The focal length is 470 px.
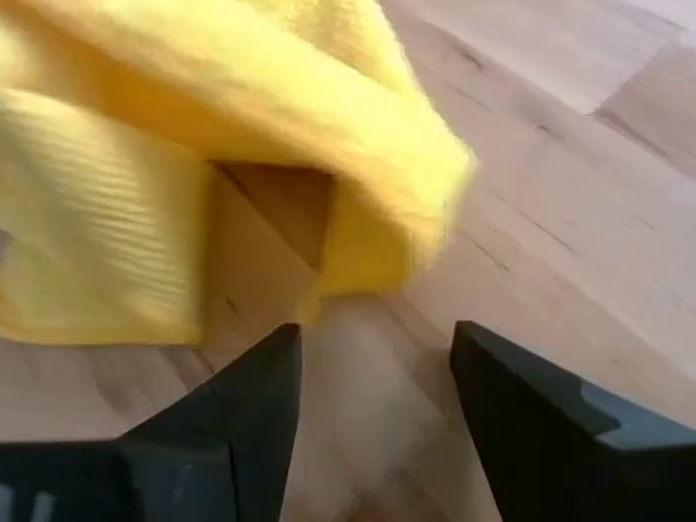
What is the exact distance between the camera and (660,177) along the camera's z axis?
12.3 cm

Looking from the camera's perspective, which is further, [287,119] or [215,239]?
[215,239]

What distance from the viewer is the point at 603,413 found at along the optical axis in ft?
0.21

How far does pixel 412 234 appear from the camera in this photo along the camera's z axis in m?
0.10

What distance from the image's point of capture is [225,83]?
88 mm

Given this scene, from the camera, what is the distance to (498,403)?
8.3cm

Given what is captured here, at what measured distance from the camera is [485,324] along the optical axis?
0.11 m

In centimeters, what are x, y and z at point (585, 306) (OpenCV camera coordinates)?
(5.6, 1.1, 11.2)

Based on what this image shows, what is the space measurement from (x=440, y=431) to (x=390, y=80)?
0.257 feet

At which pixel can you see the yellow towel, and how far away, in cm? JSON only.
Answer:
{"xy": [186, 131], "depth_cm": 10.7}

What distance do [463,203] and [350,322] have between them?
45mm

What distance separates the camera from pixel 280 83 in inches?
3.50

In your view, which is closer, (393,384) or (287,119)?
(287,119)

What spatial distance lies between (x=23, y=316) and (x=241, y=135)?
0.08m

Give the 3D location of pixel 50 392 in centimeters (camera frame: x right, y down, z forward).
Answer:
(-7.9, 3.5, 12.2)

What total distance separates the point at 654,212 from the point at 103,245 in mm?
132

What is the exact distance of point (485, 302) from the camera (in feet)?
0.38

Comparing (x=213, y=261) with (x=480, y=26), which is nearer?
(x=213, y=261)
